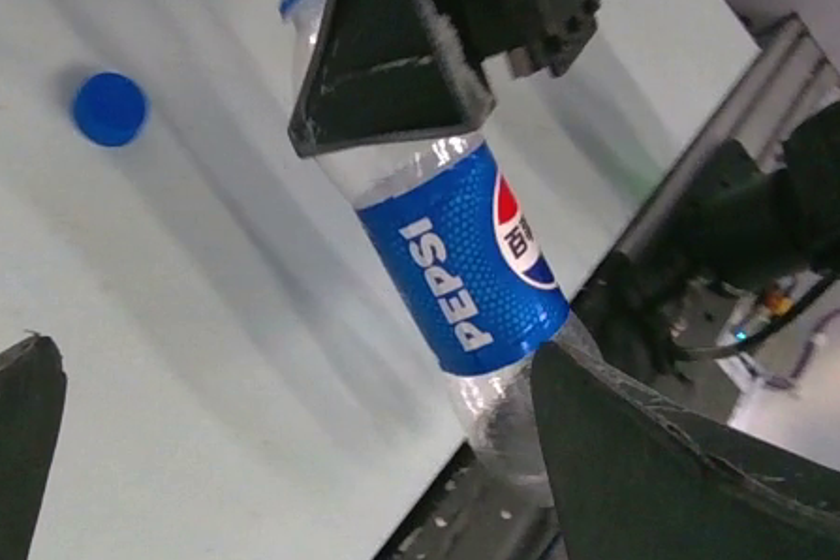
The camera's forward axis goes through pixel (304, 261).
Identify the blue label and give its position relative to the camera as x, y, z in millimeters, using the axes x right, y down, z forward.
51, -10, 284

